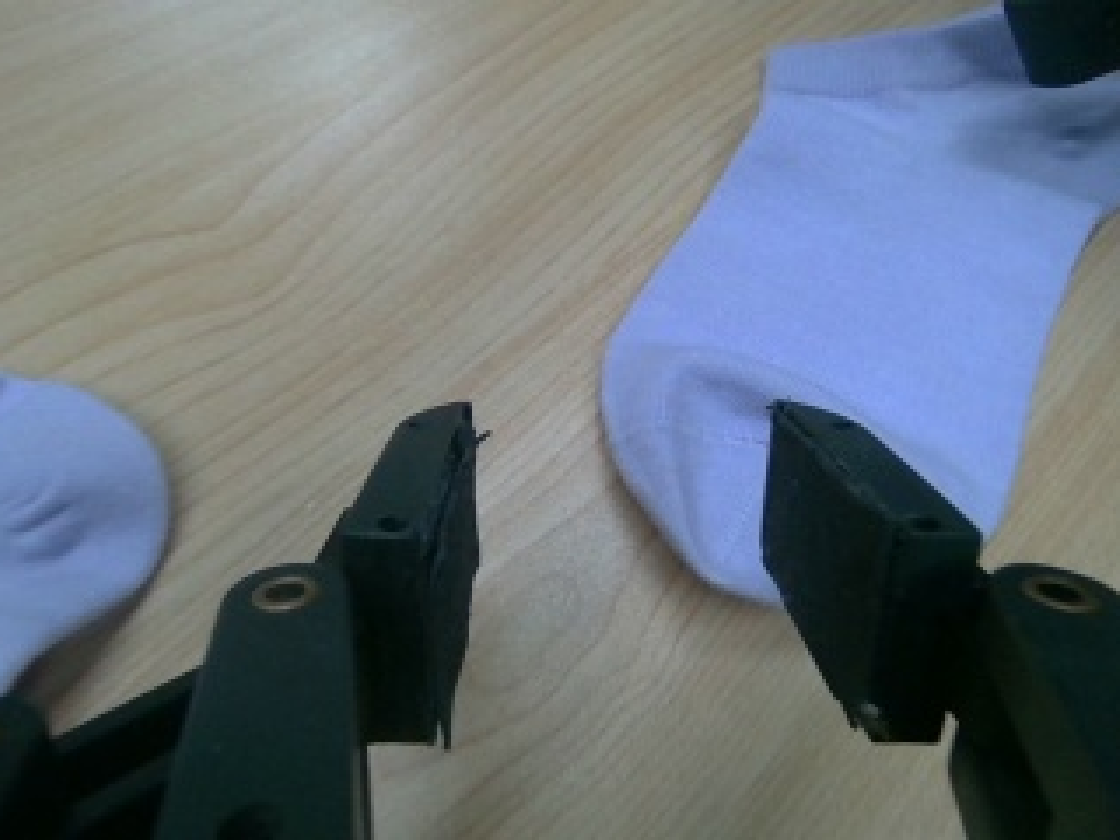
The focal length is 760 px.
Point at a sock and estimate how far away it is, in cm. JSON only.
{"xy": [855, 292], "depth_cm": 16.9}
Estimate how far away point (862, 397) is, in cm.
15.4
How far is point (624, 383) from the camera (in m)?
0.152
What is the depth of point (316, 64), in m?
0.207
